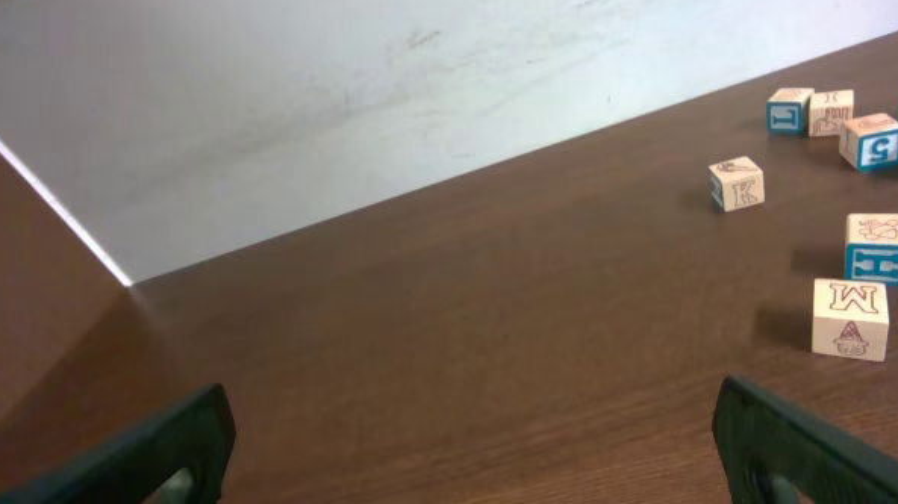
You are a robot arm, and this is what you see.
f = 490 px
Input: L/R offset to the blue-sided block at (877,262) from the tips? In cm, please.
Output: 23.3 right
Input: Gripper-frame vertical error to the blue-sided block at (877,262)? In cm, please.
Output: 6.7 down
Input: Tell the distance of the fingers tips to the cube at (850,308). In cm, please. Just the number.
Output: 24.5
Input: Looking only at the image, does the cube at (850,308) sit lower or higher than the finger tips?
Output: higher
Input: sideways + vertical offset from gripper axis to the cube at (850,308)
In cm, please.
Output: 19.1 right / 7.1 down
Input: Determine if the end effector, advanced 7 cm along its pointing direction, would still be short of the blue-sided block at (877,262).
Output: yes
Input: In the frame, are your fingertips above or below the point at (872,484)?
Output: above
